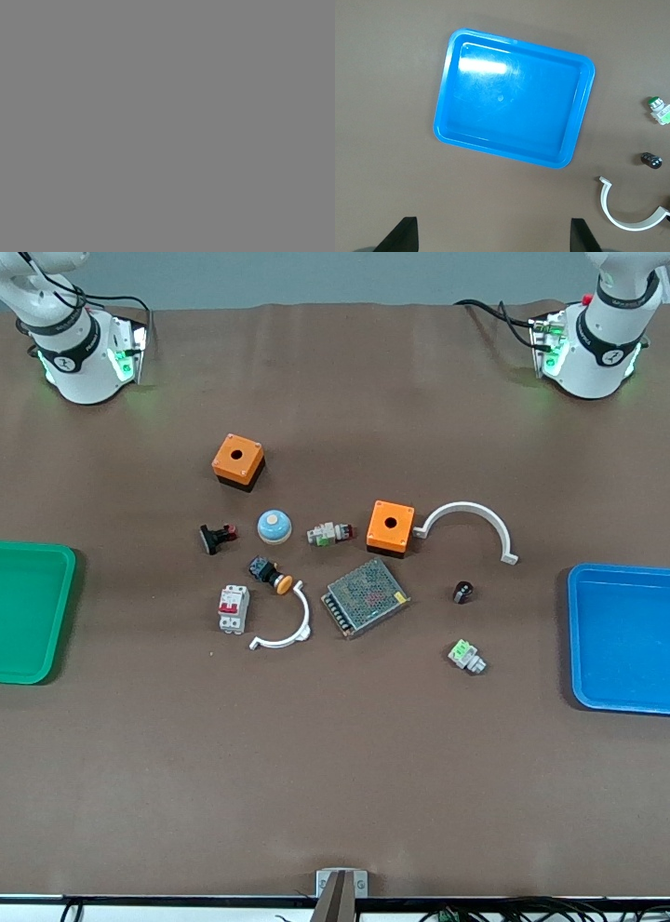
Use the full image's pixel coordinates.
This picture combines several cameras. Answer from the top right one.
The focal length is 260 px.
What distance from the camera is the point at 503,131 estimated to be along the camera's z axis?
0.629 m

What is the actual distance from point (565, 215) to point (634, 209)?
0.572 feet

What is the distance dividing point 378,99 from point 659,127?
2.232ft

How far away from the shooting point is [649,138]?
0.610m

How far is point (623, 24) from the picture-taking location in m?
0.580

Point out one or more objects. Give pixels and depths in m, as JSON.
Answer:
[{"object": "blue tray", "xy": [511, 105], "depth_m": 0.620}]

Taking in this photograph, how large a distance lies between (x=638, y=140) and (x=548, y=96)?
0.803ft

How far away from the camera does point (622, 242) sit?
0.649 m

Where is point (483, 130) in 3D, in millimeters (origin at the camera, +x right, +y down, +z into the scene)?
(-45, 11, 632)

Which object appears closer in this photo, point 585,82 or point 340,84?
point 585,82

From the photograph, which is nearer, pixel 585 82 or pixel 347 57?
pixel 585 82

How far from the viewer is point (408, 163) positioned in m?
0.656

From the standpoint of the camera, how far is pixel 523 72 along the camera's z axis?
0.608 metres

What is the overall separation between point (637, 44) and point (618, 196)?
36.6 cm

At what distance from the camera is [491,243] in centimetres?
67.2

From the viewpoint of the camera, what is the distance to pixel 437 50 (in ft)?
2.014

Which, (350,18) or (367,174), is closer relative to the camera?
(350,18)

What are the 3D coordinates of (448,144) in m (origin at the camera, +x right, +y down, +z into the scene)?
(-0.131, 0.047, 0.643)
